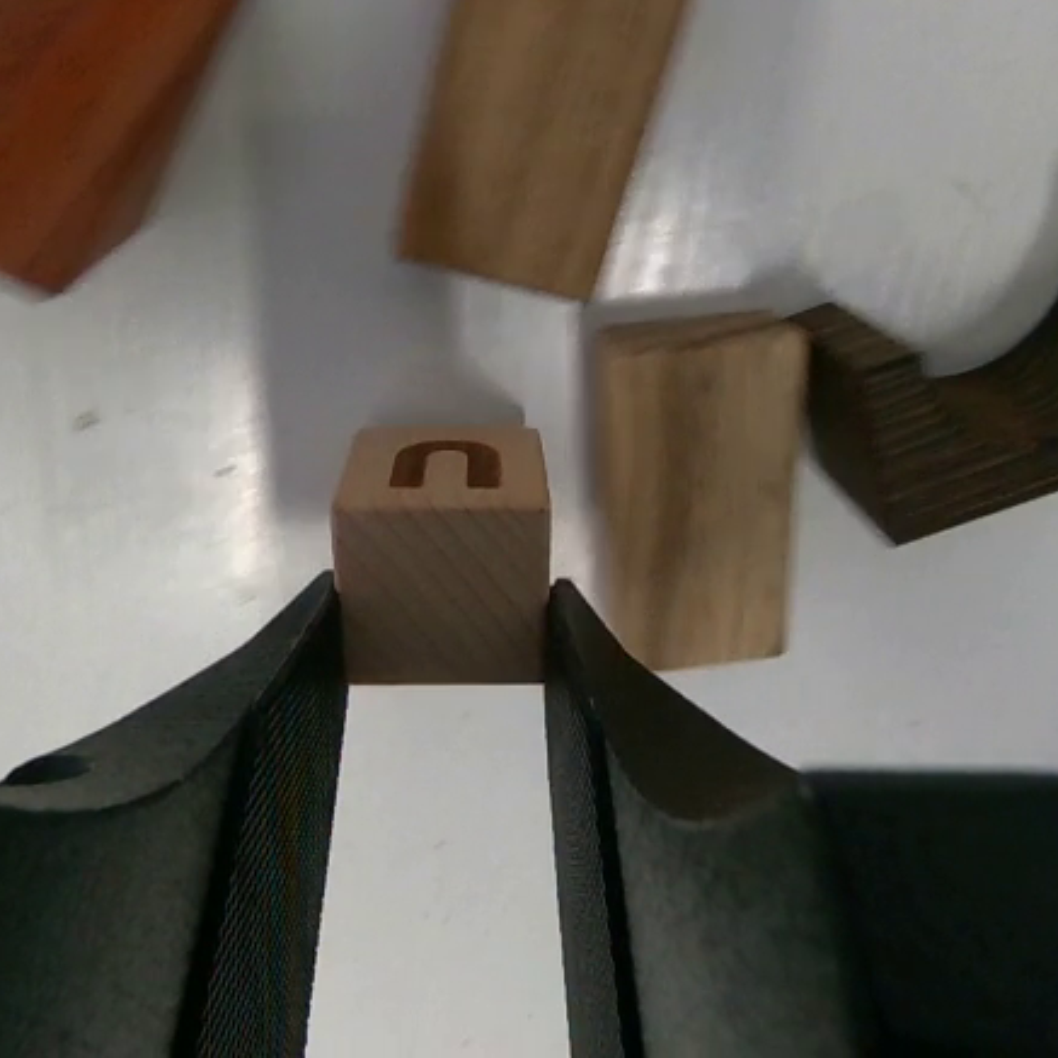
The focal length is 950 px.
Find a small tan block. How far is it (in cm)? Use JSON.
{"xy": [437, 507], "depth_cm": 12.6}
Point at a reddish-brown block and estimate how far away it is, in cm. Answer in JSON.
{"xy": [8, 124], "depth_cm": 10.6}
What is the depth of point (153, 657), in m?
0.172
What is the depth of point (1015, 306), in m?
0.155
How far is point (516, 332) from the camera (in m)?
0.150
